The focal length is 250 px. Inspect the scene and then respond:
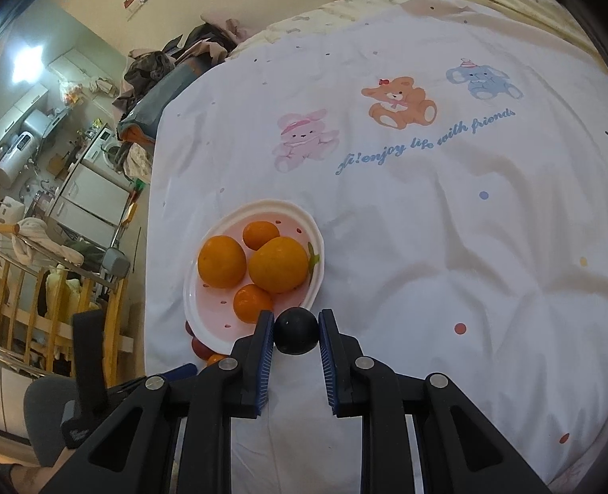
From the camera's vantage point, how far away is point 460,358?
0.486ft

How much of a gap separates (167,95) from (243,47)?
0.42m

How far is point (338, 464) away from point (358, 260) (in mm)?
195

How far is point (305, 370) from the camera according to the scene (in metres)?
0.21

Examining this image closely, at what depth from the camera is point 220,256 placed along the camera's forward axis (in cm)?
27.1

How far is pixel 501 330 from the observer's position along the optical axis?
140 mm

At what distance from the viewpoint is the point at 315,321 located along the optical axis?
11.6 centimetres

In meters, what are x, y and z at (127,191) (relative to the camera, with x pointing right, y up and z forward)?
(-1.981, 0.646, 2.207)

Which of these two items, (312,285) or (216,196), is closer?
(312,285)

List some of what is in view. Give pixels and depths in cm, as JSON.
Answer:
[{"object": "dark plum", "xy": [296, 330], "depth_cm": 11.0}]

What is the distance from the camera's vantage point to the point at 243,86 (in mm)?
541

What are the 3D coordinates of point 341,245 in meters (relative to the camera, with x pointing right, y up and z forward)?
(0.039, 0.002, 0.254)

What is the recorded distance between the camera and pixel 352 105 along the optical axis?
0.34 m

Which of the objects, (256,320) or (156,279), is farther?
(156,279)

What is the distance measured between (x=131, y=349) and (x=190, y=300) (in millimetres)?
1384

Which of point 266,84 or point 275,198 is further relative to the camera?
point 266,84

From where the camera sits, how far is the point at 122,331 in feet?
4.09

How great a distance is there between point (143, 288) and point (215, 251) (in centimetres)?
146.1
